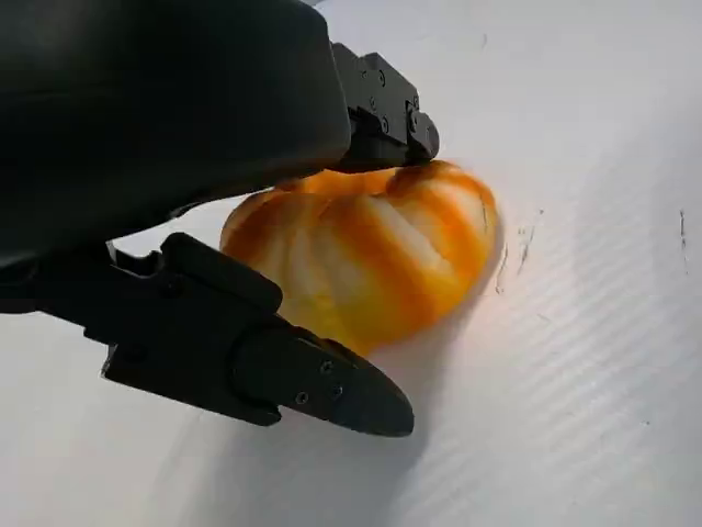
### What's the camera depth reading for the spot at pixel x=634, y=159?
15.2 centimeters.

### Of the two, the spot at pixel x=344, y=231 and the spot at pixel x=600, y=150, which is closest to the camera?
The spot at pixel x=344, y=231.

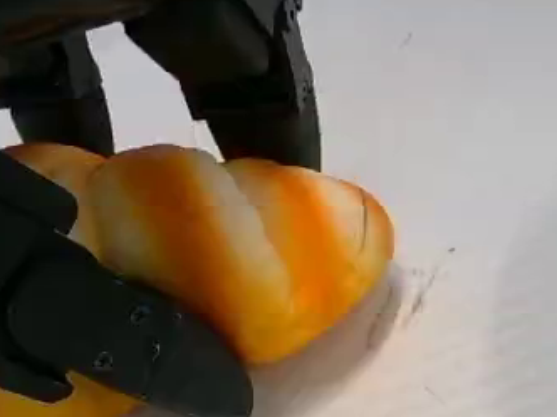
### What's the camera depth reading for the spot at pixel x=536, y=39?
25.9 centimeters.

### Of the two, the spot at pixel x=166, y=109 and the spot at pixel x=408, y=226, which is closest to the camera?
The spot at pixel x=408, y=226.

